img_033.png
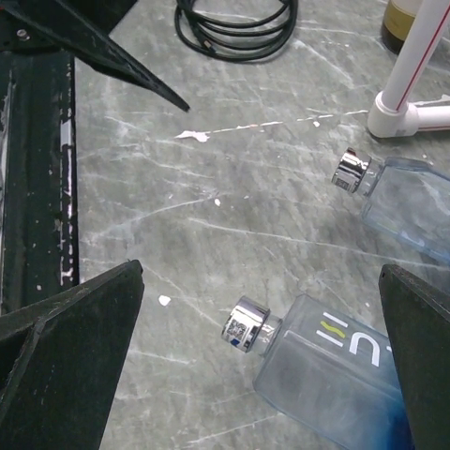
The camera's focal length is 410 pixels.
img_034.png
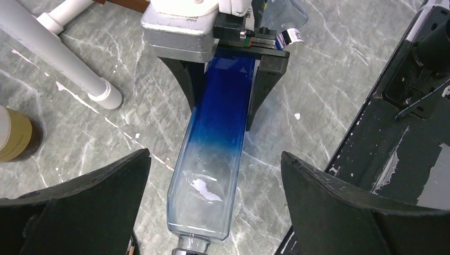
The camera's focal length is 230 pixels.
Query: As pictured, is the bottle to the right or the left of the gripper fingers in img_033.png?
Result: Right
